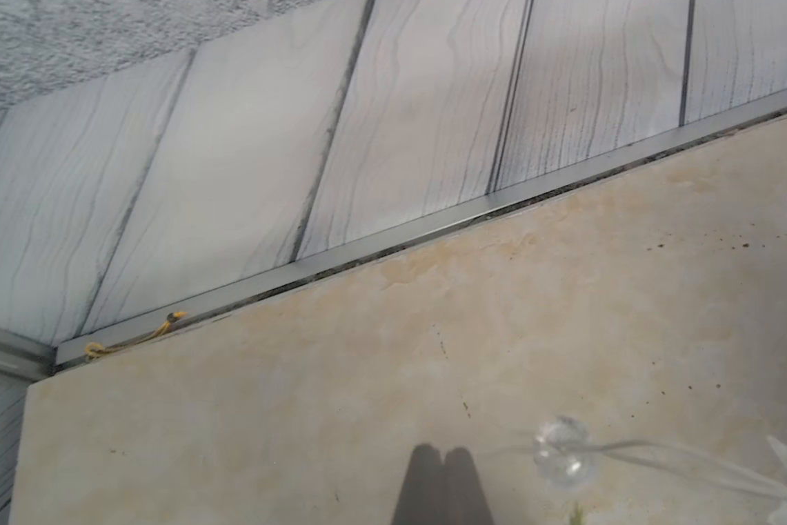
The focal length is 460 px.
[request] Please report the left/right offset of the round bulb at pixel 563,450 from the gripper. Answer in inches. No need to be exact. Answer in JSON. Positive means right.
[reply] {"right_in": 4}
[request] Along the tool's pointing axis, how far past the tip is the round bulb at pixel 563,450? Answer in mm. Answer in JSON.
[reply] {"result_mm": 187}
